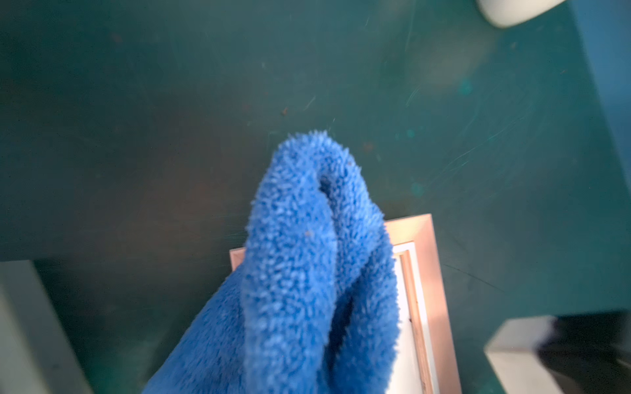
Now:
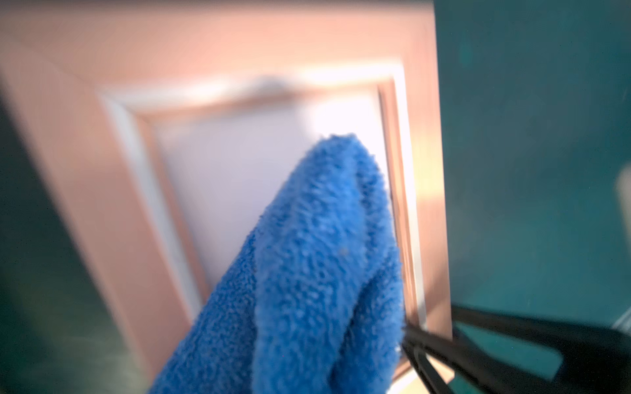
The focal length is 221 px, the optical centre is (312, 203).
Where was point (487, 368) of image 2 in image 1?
moved
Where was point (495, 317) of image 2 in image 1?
moved
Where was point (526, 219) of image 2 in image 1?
[519, 285]
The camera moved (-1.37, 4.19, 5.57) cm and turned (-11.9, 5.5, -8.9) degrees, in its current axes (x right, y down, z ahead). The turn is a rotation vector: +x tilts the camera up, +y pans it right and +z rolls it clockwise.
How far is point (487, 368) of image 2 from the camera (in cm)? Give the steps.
In image 1: it moved, so can't triangulate
Estimated depth ~ 9.5 cm
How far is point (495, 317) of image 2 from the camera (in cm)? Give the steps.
In image 1: it moved, so can't triangulate
Estimated depth ~ 12.2 cm
